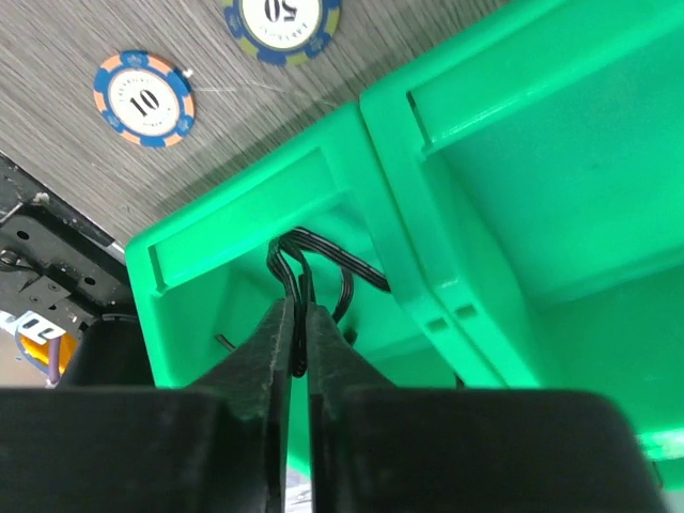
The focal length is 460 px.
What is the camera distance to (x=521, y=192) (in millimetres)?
209

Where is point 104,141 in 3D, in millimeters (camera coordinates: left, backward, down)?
(104, -194, -50)

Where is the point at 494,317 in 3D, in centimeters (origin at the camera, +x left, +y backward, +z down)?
(-4.8, -15.1, 2.0)

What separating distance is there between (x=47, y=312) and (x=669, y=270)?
33.7cm

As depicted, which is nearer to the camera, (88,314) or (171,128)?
(171,128)

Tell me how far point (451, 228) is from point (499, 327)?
3.7cm

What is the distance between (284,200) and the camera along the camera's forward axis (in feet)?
0.537

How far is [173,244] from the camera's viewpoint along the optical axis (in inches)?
7.38

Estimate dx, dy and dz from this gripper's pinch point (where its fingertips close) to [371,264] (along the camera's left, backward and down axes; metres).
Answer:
(-0.028, -0.085, -0.013)

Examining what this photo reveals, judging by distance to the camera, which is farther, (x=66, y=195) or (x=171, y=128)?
(x=66, y=195)

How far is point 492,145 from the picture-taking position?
0.193 metres

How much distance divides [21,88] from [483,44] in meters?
0.176

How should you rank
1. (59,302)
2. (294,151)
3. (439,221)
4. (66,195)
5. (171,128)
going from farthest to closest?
1. (59,302)
2. (66,195)
3. (171,128)
4. (294,151)
5. (439,221)

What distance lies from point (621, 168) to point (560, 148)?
0.029 meters

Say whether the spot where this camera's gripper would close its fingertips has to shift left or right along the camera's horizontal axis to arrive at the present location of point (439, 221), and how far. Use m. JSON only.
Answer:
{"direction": "right", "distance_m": 0.043}

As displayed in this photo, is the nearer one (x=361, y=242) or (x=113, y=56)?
(x=113, y=56)

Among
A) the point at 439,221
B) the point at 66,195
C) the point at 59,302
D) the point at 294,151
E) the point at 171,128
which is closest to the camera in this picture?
the point at 439,221

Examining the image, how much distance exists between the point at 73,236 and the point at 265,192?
5.13 inches

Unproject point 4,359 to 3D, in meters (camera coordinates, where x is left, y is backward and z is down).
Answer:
(0.243, -0.312, 0.074)

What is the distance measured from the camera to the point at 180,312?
199 millimetres

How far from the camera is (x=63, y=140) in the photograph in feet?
0.636

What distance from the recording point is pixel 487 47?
135 mm

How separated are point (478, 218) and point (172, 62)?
140 mm

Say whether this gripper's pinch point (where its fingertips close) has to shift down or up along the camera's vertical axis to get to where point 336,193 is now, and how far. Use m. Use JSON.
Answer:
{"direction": "up", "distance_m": 0.038}

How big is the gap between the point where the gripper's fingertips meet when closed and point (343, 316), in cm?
12.4

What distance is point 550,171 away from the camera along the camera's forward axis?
0.201m

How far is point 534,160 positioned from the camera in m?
0.198
